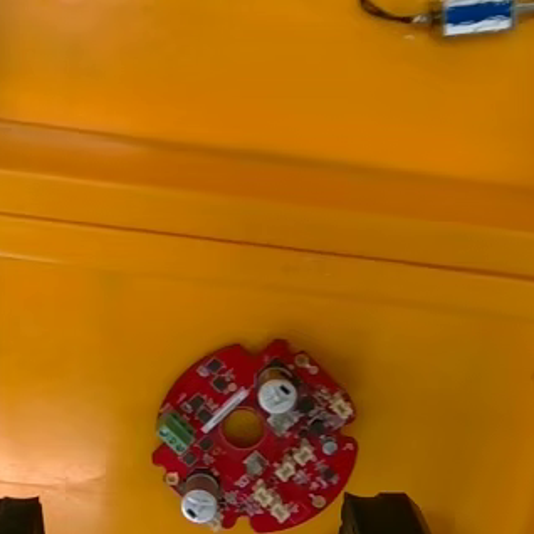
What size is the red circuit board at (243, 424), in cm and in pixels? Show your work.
Real span ≈ 9.1 cm
Opposite edges: (188, 371), (328, 504)
Span in the image = √((328 - 188)² + (504 - 371)²) = 193 px
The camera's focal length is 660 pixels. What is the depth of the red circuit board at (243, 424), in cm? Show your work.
Distance from the camera = focal length × real span / span in the image = 660 × 9.1 / 193 = 31.1 cm
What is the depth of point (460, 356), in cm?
30.5
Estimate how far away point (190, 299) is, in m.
0.29
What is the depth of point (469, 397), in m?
0.31
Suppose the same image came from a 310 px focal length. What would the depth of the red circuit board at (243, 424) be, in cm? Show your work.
Distance from the camera = focal length × real span / span in the image = 310 × 9.1 / 193 = 14.6 cm
